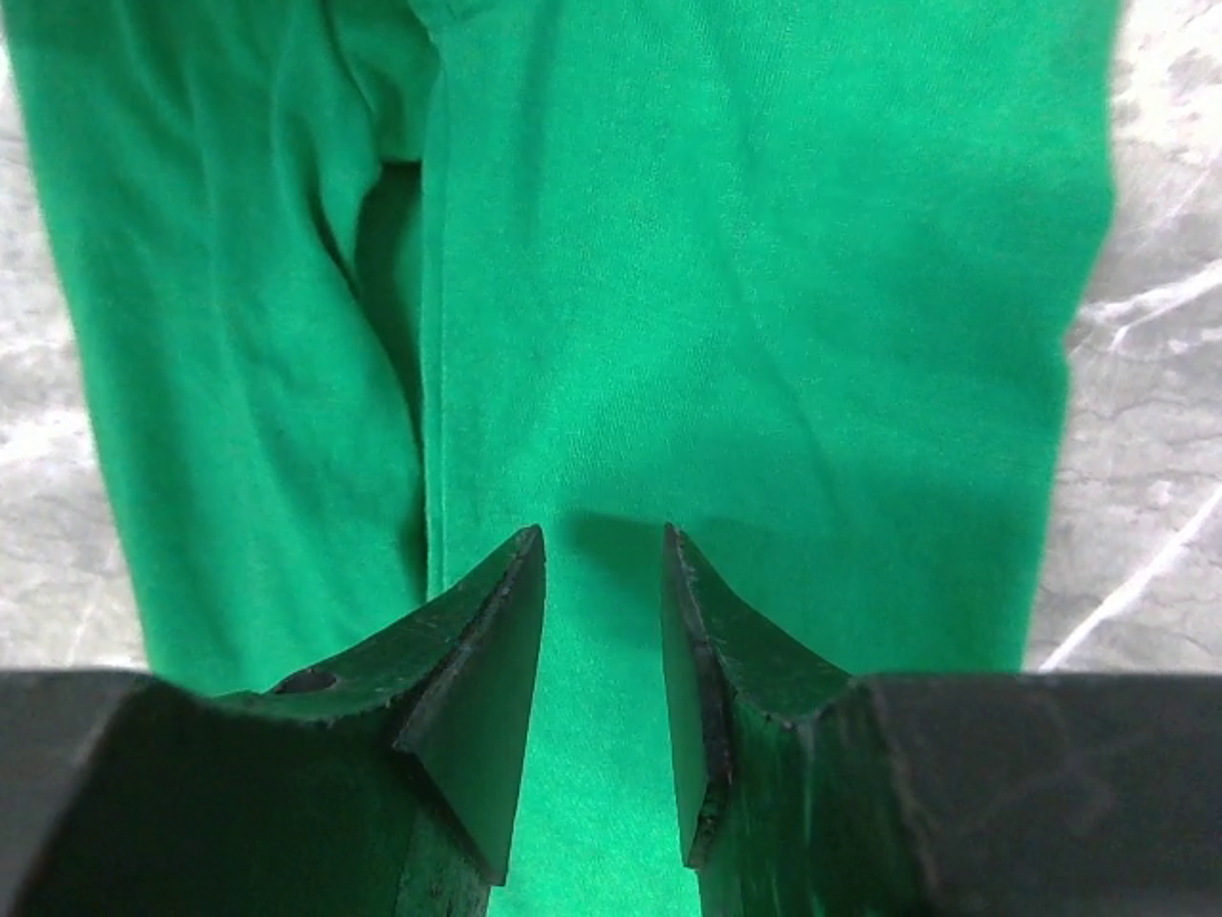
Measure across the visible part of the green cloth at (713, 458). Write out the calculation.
Actual size ≈ 21.0 cm
Opposite edges: (102, 458), (1054, 458)
Size in pixels = 1054 - 102 = 952 px
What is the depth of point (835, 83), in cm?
13.0
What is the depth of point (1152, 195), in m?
0.125
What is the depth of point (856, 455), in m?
0.145
